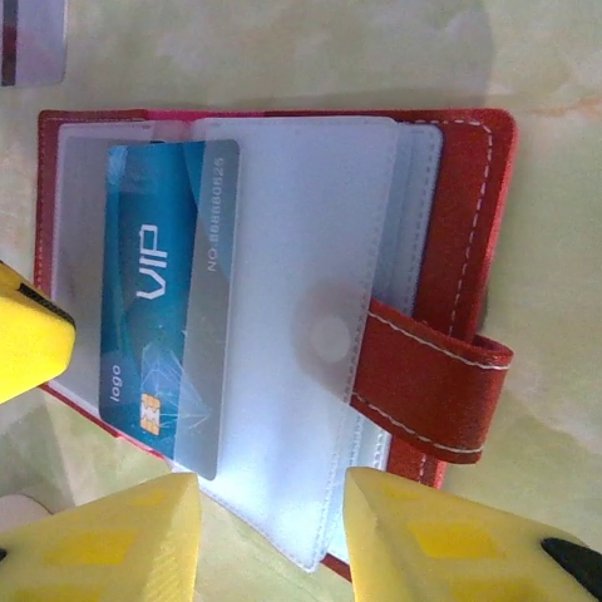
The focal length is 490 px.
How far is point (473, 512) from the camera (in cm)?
7.1
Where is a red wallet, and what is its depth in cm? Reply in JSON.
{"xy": [430, 376], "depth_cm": 8.8}
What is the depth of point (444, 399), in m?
0.087
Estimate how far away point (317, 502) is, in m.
0.107
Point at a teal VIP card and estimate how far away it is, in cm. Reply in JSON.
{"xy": [172, 193], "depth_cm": 12.9}
